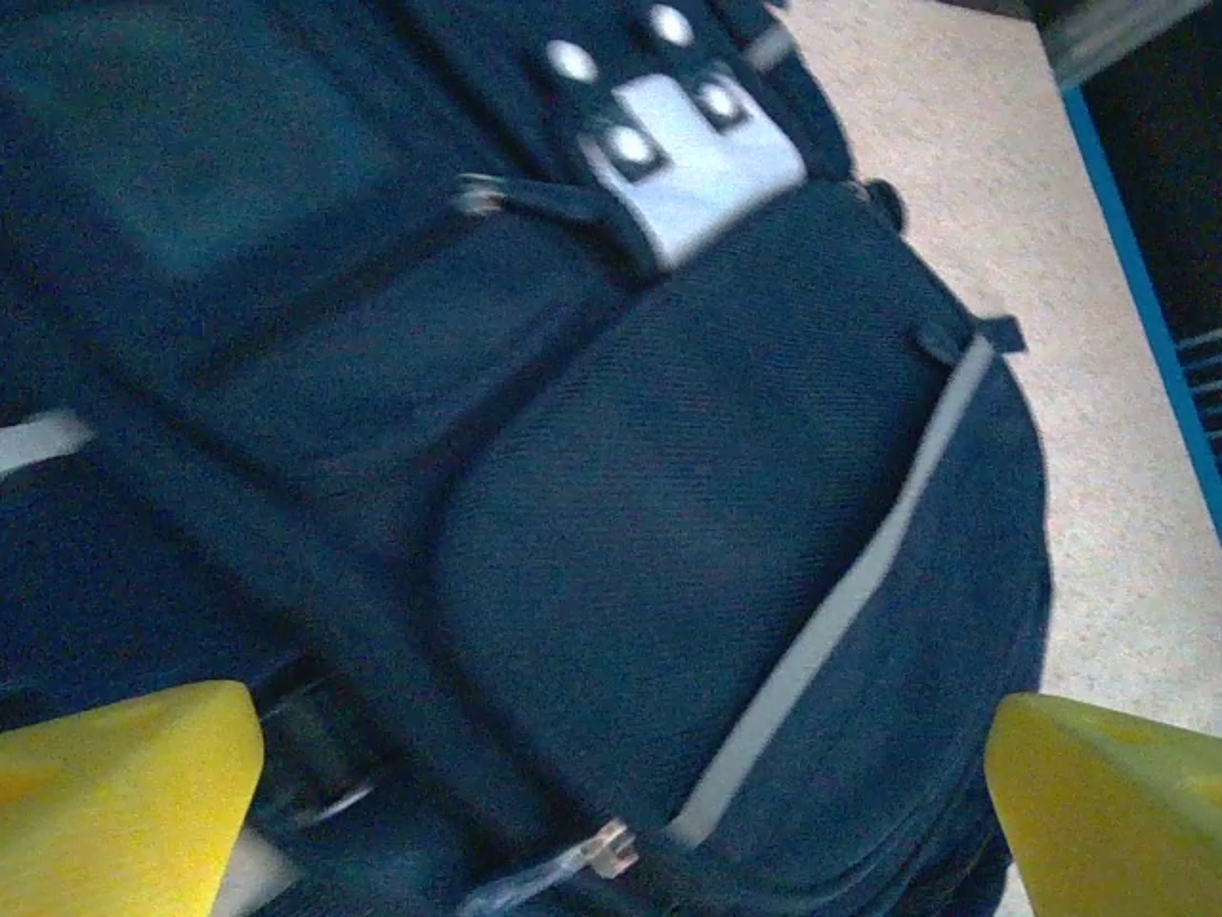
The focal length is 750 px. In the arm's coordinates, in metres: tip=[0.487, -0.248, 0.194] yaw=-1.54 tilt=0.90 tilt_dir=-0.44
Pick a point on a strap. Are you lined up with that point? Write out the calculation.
Strap: pixel (722, 778)
Going straight down, the gripper lands at: (417, 708)
Gap right in the picture: about 0.076 m
Gap up in the picture: about -0.017 m
Picture right, in the arm's axes = (cos(yaw), sin(yaw)) = (cos(-1.54), sin(-1.54)) = (0.031, -1.000)
Picture up, in the arm's axes = (-sin(yaw), cos(yaw)) = (1.000, 0.031)
Move = gap right * picture right + gap up * picture up = 0.076 * (0.031, -1.000) + (-0.017) * (1.000, 0.031) = (-0.015, -0.077) m
Target = tip + move = (0.487, -0.248) + (-0.015, -0.077) = (0.472, -0.325) m
Distance to move = sqrt((-0.015)^2 + (-0.077)^2) = 0.078 m
Lined up (within 0.02 m)? 0.078 >= 0.02, so no
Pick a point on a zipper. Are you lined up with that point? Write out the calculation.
Zipper: pixel (608, 854)
Going straight down, the gripper lands at: (417, 708)
Gap right in the picture: about 0.047 m
Gap up in the picture: about -0.034 m
Picture right, in the arm's axes = (cos(yaw), sin(yaw)) = (cos(-1.54), sin(-1.54)) = (0.031, -1.000)
Picture up, in the arm's axes = (-sin(yaw), cos(yaw)) = (1.000, 0.031)
Move = gap right * picture right + gap up * picture up = 0.047 * (0.031, -1.000) + (-0.034) * (1.000, 0.031) = (-0.033, -0.048) m
Target = tip + move = (0.487, -0.248) + (-0.033, -0.048) = (0.454, -0.296) m
Distance to move = sqrt((-0.033)^2 + (-0.048)^2) = 0.058 m
Lined up (within 0.02 m)? 0.058 >= 0.02, so no
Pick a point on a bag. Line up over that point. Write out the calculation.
Bag: pixel (506, 333)
Going straight down, the gripper lands at: (417, 708)
Gap right in the picture: about 0.017 m
Gap up in the picture: about 0.102 m
Picture right, in the arm's axes = (cos(yaw), sin(yaw)) = (cos(-1.54), sin(-1.54)) = (0.031, -1.000)
Picture up, in the arm's axes = (-sin(yaw), cos(yaw)) = (1.000, 0.031)
Move = gap right * picture right + gap up * picture up = 0.017 * (0.031, -1.000) + 0.102 * (1.000, 0.031) = (0.103, -0.014) m
Target = tip + move = (0.487, -0.248) + (0.103, -0.014) = (0.590, -0.262) m
Distance to move = sqrt(0.103^2 + (-0.014)^2) = 0.104 m
Lined up to begin with (within 0.02 m)? 0.104 >= 0.02, so no
